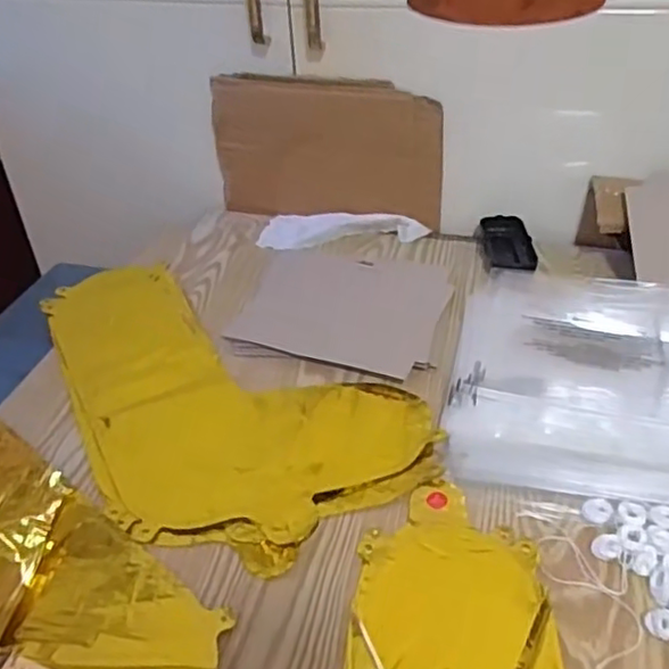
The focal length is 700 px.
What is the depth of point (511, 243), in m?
0.784
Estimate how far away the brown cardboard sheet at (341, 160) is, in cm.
82.4
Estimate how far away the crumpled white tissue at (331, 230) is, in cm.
82.2
